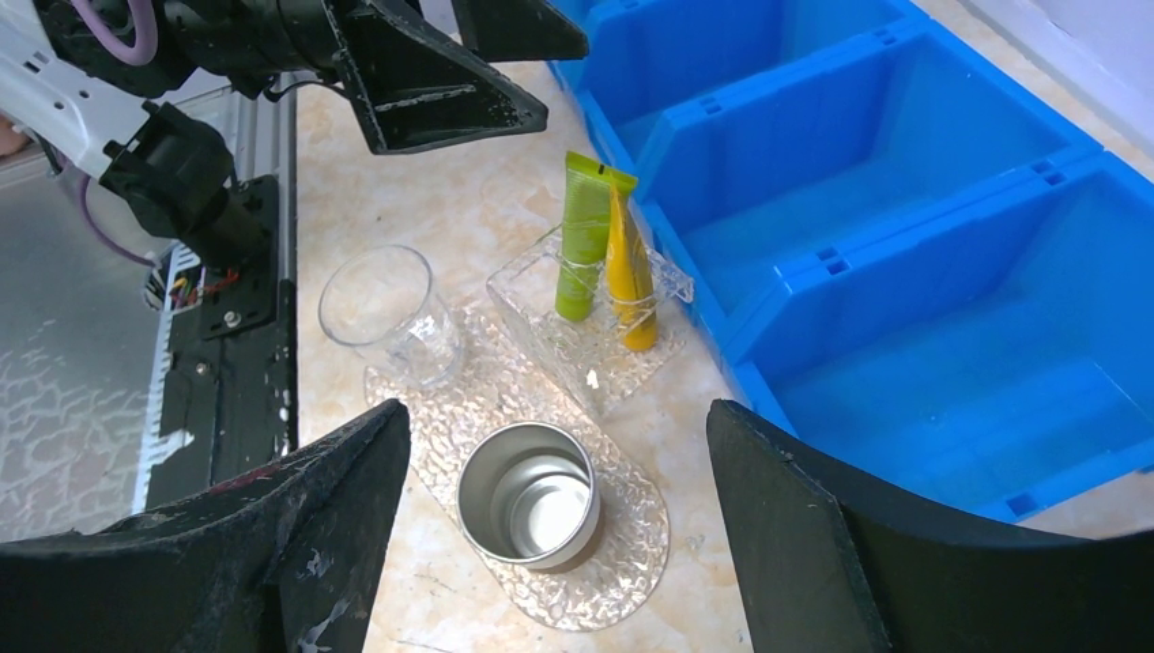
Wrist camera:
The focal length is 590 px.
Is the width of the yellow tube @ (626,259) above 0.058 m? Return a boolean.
False
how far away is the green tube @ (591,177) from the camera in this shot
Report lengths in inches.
Around 13.7 in.
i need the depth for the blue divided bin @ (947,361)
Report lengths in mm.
Around 396 mm.
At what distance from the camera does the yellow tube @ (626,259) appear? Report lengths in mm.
Around 352 mm.
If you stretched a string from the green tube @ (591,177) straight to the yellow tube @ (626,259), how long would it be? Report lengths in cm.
Around 5.2 cm.
